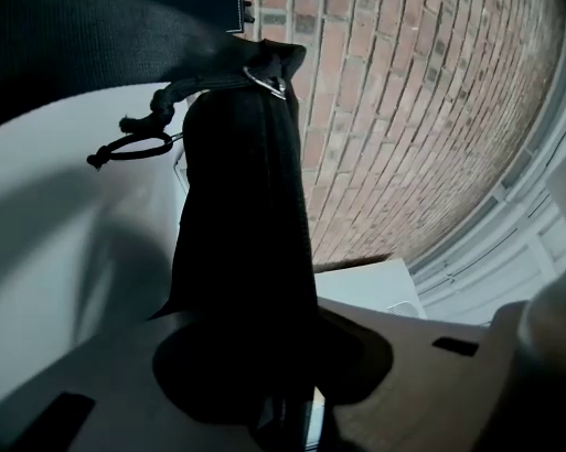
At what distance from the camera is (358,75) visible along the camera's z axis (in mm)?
273

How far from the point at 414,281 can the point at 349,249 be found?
1347mm

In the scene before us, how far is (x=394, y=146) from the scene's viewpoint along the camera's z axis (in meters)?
0.44

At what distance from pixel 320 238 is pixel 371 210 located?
10.57 inches

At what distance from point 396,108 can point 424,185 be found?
0.44 meters

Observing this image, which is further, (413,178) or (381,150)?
(413,178)

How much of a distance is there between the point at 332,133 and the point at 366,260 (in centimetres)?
108.2

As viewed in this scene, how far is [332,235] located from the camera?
799mm

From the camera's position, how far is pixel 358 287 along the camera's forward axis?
0.99 metres

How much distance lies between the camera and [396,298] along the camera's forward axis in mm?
961

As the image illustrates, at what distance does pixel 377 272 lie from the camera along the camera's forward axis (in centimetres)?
106.3

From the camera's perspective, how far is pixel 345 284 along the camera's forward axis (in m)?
0.99

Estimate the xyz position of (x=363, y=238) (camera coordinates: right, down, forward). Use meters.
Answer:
(0.449, 0.073, 0.892)

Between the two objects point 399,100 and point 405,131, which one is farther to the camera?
point 405,131

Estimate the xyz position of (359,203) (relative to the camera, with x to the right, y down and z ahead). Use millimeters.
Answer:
(303, -87, 635)

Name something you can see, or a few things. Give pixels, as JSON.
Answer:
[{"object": "strap", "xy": [81, 40]}]

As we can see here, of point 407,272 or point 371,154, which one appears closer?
point 371,154

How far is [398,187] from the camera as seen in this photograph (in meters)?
0.60
